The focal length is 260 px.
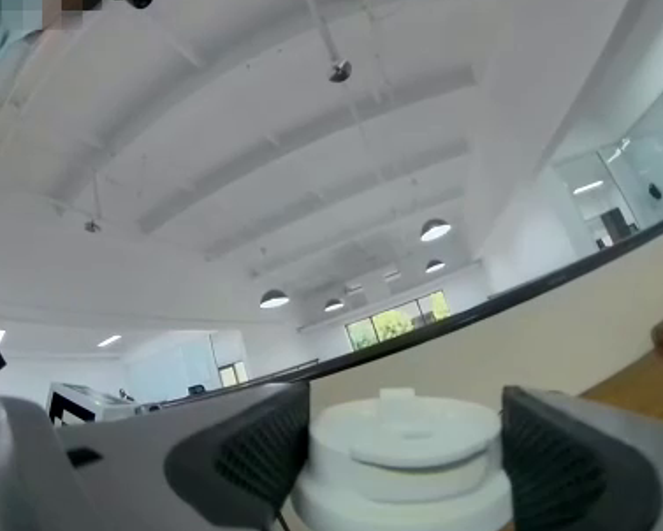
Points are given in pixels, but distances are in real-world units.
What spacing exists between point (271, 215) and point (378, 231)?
2.138m

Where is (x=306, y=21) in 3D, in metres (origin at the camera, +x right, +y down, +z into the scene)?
(-0.352, -2.134, 1.908)

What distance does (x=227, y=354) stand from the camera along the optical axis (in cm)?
596.7

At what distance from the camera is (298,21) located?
189.9cm

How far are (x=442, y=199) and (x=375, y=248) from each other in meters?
1.849

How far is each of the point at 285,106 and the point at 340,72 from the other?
1333 millimetres

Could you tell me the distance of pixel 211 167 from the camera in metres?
3.532

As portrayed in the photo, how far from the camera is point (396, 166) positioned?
4.159 meters

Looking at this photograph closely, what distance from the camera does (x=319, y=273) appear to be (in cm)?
636.4

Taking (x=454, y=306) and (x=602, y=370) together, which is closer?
(x=602, y=370)

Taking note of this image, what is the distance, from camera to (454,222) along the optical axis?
17.632 ft

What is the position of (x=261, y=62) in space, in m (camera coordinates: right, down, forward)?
(-0.780, -1.921, 2.246)

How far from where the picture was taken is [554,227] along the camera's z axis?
8.492ft

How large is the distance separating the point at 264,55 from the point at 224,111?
810mm

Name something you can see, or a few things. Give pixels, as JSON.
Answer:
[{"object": "white lid", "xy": [405, 466]}]

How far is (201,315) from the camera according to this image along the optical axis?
5.202 meters

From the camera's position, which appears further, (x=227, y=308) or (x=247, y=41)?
(x=227, y=308)

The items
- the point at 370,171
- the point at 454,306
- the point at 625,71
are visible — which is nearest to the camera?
the point at 625,71
